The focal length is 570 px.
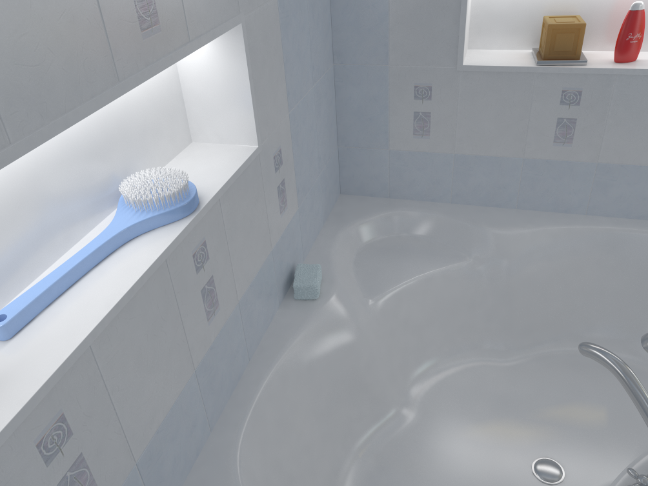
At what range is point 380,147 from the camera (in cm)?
227

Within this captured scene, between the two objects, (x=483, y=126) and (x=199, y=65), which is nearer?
(x=199, y=65)

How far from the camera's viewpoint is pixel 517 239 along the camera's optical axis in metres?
2.13

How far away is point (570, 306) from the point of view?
218 cm

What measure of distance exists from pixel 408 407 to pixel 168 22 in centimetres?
147

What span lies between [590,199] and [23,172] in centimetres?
190

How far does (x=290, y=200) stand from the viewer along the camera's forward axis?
183 cm

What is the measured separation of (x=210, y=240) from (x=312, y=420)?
0.71m

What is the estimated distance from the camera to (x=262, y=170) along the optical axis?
158cm

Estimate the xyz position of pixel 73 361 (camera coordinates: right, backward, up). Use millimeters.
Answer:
(-398, -907, -188)

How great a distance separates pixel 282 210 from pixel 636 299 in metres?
1.37

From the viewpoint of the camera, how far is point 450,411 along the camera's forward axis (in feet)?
6.50

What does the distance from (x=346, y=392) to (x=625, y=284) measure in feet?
3.72

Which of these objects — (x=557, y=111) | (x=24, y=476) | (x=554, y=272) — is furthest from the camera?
(x=554, y=272)

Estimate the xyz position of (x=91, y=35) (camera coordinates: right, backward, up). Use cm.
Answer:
(-36, -88, 32)

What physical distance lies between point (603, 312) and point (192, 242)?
5.41 ft

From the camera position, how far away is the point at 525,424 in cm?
192

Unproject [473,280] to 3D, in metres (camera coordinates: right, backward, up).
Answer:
(0.56, -2.14, -0.14)

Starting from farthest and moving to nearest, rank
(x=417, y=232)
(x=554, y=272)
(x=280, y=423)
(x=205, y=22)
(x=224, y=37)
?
(x=417, y=232)
(x=554, y=272)
(x=280, y=423)
(x=224, y=37)
(x=205, y=22)

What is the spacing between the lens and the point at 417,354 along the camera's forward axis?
6.92ft

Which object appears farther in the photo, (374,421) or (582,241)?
(582,241)

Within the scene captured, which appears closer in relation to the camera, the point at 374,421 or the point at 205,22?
the point at 205,22

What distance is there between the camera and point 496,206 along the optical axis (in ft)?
7.45
